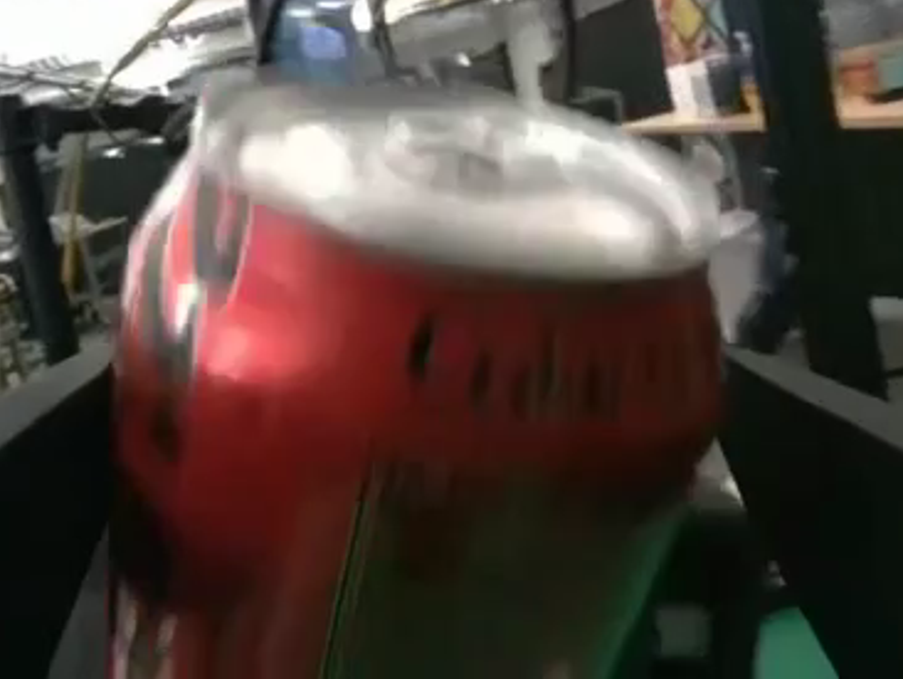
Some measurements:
Fingertips: closer than 7 cm to the can?
Options: Yes | No
Yes
